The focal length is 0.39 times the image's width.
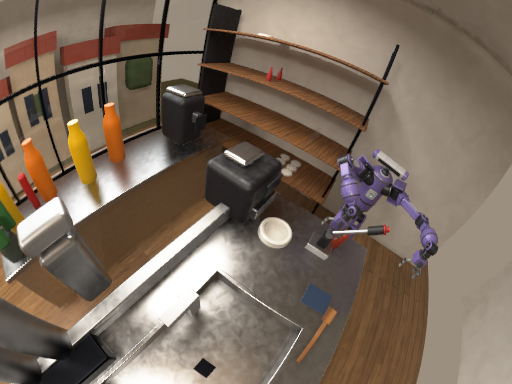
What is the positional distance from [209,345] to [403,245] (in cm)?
322.8

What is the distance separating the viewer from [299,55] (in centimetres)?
217.0

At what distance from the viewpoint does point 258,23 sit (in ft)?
7.081

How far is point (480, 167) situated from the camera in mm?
1381

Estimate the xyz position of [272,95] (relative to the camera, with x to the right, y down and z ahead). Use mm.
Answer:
(242, -1417, 2695)

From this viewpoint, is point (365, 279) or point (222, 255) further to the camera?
point (365, 279)

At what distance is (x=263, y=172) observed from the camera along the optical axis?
4.097ft

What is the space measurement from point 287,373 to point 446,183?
282.5 centimetres

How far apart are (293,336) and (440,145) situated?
2.624 metres

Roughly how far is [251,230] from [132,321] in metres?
0.957

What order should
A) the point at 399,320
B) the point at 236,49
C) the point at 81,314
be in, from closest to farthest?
1. the point at 81,314
2. the point at 399,320
3. the point at 236,49

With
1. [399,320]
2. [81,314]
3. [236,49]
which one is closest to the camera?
[81,314]

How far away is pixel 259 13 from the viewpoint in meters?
2.056

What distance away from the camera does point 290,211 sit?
1583mm

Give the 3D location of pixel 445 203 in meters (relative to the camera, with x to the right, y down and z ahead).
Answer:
(2.665, 0.162, 1.908)

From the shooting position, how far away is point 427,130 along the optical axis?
5.645 ft

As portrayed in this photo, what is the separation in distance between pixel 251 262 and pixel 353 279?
75.4cm

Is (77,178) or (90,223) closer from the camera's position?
(90,223)

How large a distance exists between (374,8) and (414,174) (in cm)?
217.2

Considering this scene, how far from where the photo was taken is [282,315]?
0.889 m

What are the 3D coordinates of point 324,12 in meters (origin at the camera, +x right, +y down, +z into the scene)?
(0.850, -2.227, 1.663)

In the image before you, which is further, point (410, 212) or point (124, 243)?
point (124, 243)

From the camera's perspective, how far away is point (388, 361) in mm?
1403
